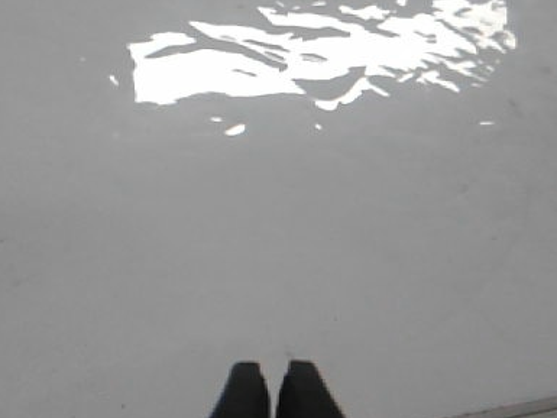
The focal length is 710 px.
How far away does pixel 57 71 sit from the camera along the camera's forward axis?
7.02 inches

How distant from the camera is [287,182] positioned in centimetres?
18.5

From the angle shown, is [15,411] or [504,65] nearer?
[15,411]

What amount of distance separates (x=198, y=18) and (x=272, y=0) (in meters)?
0.021

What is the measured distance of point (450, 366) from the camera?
18.2cm

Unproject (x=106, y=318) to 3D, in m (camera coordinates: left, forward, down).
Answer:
(0.041, 0.170, 0.026)

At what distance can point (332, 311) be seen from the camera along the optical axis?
180 mm

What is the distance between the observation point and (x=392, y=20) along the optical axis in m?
0.199

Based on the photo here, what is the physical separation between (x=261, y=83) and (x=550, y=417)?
110 millimetres

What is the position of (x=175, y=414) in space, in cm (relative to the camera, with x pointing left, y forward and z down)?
(2.4, 16.7, 4.8)

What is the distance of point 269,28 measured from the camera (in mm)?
191

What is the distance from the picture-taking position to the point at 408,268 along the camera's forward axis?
0.611ft

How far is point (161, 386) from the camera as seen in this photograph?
0.168m

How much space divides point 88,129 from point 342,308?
7.8 centimetres

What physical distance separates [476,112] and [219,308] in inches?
3.53

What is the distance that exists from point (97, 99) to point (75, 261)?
4.1cm

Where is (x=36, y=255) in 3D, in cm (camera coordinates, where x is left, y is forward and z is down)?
(5.8, 17.0, 1.1)

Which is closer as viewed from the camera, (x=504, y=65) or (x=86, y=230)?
(x=86, y=230)

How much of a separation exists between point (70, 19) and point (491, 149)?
117 mm

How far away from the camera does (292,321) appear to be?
0.583ft

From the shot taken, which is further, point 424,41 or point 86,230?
point 424,41
